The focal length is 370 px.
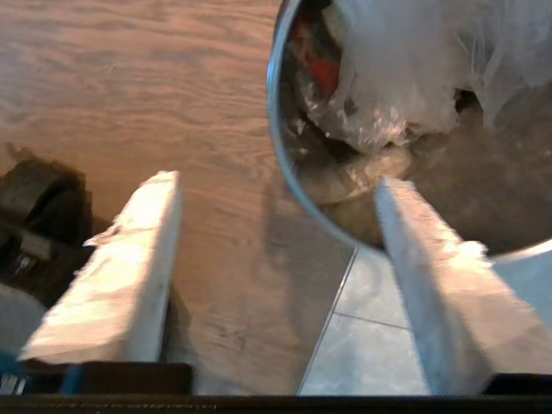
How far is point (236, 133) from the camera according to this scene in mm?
501

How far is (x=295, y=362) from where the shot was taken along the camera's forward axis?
2.315ft

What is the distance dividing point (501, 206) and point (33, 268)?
407mm

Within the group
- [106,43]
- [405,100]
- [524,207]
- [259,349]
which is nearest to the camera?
[524,207]

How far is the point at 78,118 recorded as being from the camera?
503 mm

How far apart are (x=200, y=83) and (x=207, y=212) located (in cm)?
19.1

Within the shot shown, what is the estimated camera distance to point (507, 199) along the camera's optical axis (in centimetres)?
24.2

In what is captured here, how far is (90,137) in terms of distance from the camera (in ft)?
1.693

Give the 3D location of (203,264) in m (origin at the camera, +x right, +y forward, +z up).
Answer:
(-0.123, 0.613, -0.096)

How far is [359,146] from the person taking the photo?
32.5 centimetres

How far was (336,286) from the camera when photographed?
2.015ft

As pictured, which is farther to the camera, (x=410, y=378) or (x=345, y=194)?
(x=410, y=378)

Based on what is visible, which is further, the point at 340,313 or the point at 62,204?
the point at 340,313

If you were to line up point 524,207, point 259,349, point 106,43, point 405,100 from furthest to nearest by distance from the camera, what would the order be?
point 259,349 > point 106,43 > point 405,100 > point 524,207

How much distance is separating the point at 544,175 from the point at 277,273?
43.0cm

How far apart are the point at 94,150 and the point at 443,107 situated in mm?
456

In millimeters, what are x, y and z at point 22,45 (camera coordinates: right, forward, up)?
(-335, 462, 213)

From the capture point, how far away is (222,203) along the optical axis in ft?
1.813

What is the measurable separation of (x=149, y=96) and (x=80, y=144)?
135 mm

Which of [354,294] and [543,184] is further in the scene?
[354,294]

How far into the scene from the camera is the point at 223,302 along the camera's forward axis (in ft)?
2.128

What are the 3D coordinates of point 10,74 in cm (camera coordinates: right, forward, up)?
(-36.4, 47.9, 18.2)

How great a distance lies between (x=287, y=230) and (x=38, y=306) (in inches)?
13.53
